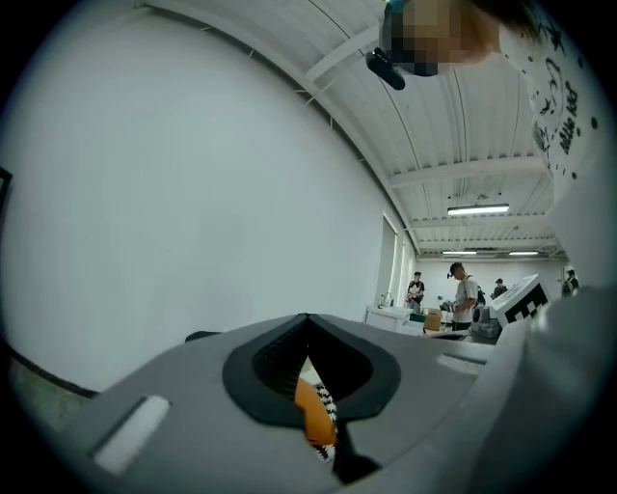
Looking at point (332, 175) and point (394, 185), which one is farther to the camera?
point (394, 185)

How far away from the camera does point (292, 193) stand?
101.0 cm

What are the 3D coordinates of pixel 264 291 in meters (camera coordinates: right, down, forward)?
(-0.274, 0.290, 0.850)

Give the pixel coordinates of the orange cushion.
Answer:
(315, 412)

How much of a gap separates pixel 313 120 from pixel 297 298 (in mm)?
1651

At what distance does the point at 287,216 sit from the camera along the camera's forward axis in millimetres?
978

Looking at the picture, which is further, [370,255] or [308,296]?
[370,255]

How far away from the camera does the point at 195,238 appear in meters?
0.592

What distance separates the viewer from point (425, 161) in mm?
1552

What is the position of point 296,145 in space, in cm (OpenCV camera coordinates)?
(-10.1, -80.6, 103.3)

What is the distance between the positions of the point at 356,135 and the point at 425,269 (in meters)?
5.559

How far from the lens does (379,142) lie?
1.530 metres

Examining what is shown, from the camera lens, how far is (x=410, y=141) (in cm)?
135.5

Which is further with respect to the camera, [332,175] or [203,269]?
[332,175]

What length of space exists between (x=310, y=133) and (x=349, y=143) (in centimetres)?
74.6

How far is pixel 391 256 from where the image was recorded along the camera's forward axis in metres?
3.165

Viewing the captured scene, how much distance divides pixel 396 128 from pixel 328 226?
146.9 cm

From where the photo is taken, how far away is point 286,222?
0.974 meters
